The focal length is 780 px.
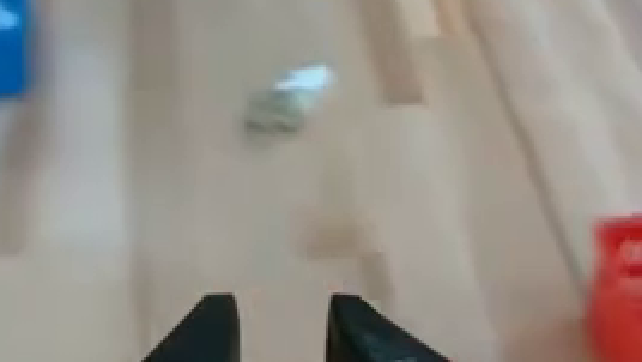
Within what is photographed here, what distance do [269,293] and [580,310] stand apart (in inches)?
5.77

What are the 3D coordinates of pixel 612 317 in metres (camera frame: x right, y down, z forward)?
(0.121, 0.058, 0.346)

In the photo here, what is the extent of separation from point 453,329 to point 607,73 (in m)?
0.199

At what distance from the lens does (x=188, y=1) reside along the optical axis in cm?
50.0

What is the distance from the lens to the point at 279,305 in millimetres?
373

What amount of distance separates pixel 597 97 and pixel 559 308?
14.4 centimetres

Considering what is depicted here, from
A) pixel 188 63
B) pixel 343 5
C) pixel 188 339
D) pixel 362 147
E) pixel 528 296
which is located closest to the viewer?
pixel 188 339

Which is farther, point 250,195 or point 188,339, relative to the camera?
point 250,195

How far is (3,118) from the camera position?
0.432 m

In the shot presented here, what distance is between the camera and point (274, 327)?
1.200 feet

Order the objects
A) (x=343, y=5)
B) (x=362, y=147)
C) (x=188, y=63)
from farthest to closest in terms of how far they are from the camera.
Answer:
(x=343, y=5)
(x=188, y=63)
(x=362, y=147)

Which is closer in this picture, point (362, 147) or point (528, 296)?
point (528, 296)

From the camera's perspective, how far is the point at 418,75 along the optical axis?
47.1 centimetres

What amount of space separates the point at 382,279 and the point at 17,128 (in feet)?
0.718

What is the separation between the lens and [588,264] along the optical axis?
1.310ft

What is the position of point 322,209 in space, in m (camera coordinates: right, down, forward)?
(-0.001, 0.015, 0.408)

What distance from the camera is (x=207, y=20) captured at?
0.490 meters

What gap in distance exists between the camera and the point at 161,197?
0.405 m

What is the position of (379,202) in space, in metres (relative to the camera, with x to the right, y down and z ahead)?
(0.029, 0.011, 0.414)

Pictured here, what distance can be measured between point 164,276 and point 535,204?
0.636 ft

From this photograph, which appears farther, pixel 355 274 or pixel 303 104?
pixel 303 104

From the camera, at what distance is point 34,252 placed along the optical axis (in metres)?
0.380

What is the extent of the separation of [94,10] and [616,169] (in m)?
0.321
